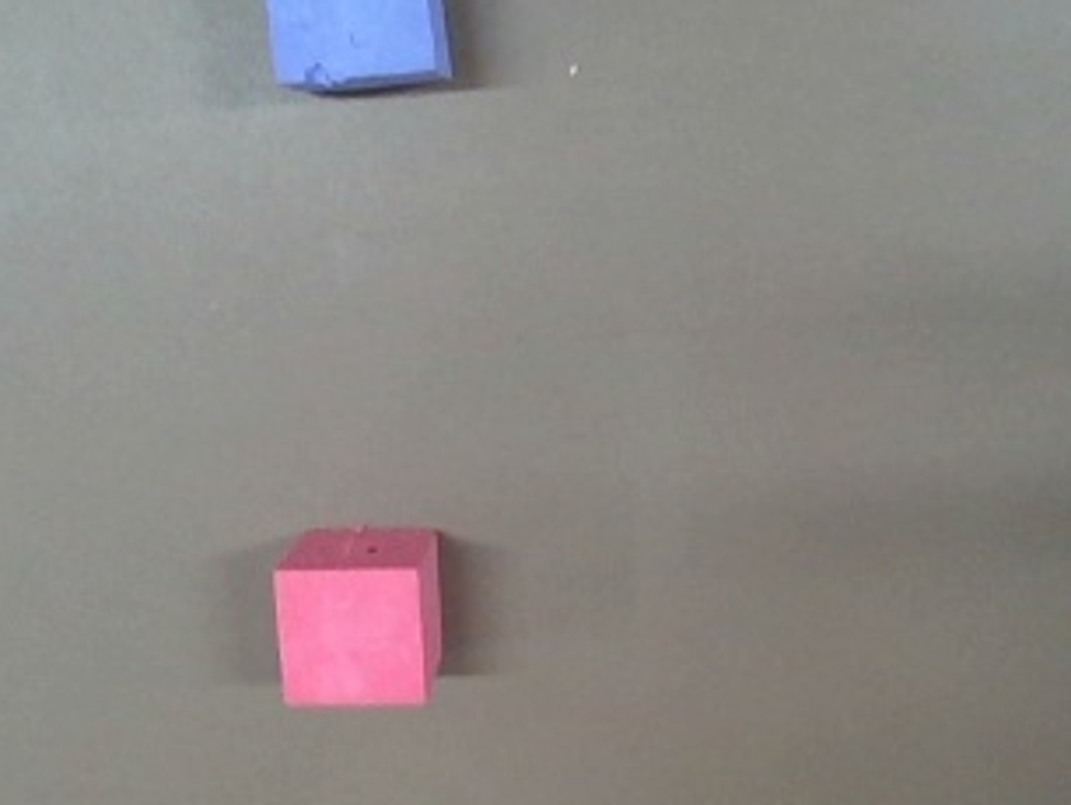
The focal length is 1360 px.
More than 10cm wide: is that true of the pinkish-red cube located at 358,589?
No
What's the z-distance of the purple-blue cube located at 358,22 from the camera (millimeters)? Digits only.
501
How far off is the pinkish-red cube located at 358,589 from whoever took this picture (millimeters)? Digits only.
548
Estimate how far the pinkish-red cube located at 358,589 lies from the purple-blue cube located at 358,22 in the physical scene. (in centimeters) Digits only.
22
